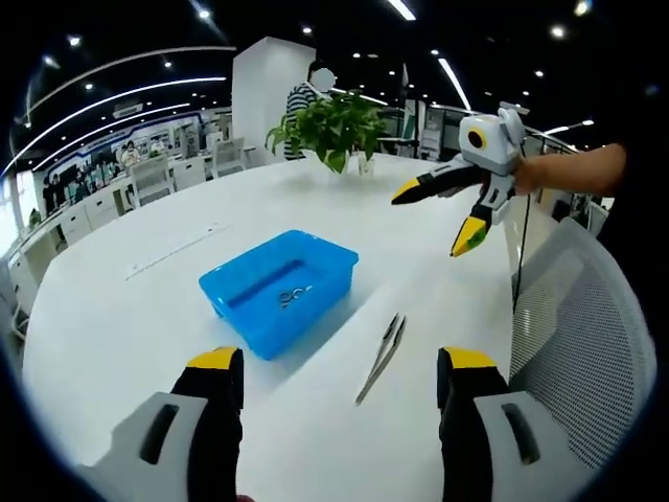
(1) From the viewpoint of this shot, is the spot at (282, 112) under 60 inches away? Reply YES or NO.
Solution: NO
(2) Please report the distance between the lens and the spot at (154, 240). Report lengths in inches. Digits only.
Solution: 15.8
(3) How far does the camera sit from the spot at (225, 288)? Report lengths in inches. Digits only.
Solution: 9.9
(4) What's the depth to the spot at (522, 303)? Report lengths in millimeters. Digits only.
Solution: 279
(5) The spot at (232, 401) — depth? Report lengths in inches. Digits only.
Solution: 2.7
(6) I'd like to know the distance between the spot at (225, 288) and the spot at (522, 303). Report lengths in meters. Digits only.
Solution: 0.466
